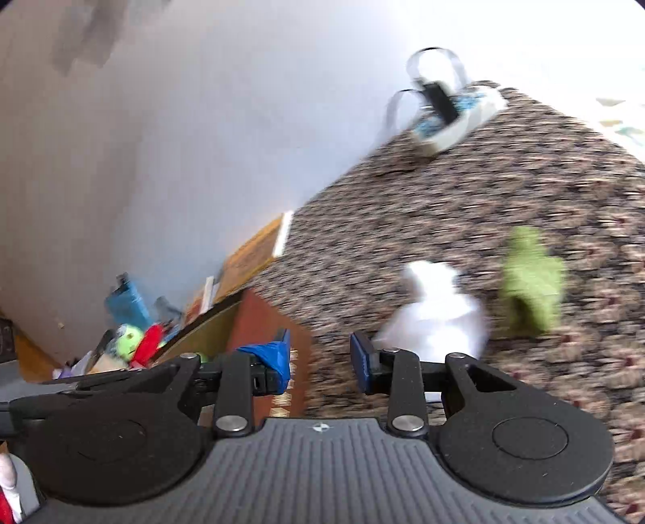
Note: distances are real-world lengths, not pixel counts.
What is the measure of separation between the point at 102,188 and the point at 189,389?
0.959 m

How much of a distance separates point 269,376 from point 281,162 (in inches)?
25.41

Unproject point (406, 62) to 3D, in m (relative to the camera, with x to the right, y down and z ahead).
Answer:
(0.173, -0.417, 0.507)

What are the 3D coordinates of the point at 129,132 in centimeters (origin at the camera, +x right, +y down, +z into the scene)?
(-51.6, -34.5, 62.0)

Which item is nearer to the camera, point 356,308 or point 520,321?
point 520,321

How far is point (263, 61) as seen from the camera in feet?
1.721

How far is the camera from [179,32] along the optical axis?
464 millimetres

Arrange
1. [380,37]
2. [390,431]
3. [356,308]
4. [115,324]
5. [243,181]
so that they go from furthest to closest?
[115,324] > [243,181] > [380,37] > [356,308] > [390,431]

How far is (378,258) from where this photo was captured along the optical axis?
388 mm

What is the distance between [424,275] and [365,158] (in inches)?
19.25

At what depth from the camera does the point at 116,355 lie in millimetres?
856

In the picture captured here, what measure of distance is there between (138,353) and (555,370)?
100.7cm

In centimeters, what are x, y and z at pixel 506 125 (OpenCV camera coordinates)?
(27.1, -20.2, 35.1)

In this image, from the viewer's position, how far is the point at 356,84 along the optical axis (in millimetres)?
549

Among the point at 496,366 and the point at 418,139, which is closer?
the point at 496,366

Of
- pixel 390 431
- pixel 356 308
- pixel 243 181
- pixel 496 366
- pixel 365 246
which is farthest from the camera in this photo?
pixel 243 181

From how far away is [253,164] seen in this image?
0.680 metres

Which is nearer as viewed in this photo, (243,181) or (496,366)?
(496,366)

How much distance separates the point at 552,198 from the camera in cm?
23.1

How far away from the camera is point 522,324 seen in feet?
0.581

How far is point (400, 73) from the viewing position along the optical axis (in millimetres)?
526

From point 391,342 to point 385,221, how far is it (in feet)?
0.827

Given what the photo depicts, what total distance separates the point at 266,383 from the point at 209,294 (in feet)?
2.476
